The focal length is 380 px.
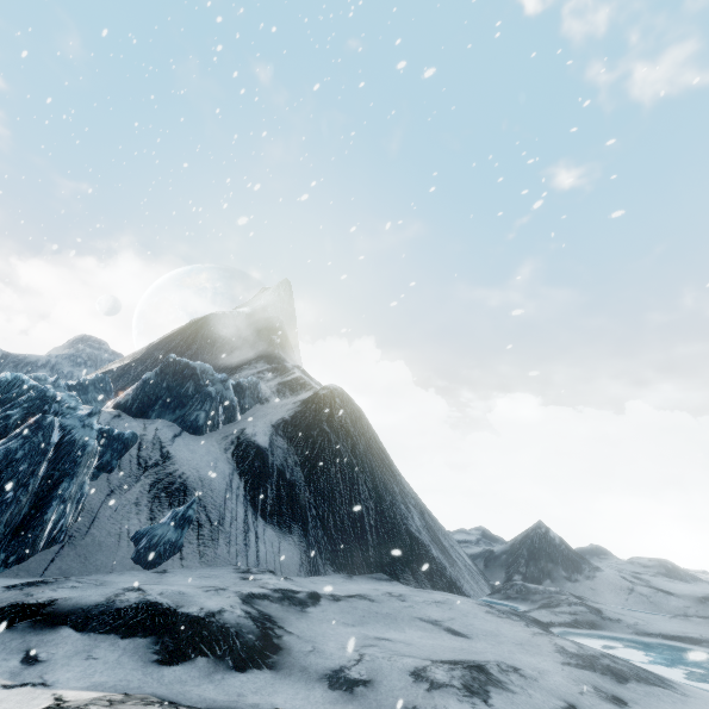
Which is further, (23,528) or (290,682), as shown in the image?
(23,528)

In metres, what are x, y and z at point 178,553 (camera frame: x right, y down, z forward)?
(-5.60, 6.35, 12.16)

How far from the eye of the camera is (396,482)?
874 inches

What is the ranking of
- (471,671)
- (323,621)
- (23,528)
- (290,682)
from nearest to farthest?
(290,682) < (471,671) < (323,621) < (23,528)

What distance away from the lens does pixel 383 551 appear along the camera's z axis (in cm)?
1697

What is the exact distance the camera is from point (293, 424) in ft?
71.0

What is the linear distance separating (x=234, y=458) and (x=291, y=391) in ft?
36.1

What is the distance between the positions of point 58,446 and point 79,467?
3.39 ft

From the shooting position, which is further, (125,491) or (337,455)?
(337,455)

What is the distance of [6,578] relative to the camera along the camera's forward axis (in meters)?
9.23

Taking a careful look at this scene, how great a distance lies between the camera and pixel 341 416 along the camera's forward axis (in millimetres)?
22844

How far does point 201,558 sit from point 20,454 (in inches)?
247

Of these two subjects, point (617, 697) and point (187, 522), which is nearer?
point (617, 697)

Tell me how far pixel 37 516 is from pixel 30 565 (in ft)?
4.41

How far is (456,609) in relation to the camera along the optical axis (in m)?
10.9

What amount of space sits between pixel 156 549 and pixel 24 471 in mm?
4523

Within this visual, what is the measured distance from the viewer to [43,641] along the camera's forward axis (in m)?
5.38

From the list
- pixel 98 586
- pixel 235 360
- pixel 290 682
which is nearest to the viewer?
pixel 290 682

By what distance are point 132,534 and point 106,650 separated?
27.1 ft

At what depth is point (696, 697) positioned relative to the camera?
23.0 ft

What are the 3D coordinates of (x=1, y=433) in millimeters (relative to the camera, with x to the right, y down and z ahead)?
(-11554, 2621, 12470)

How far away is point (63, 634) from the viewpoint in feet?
18.3

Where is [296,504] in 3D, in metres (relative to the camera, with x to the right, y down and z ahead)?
(-2.56, 6.61, 16.74)
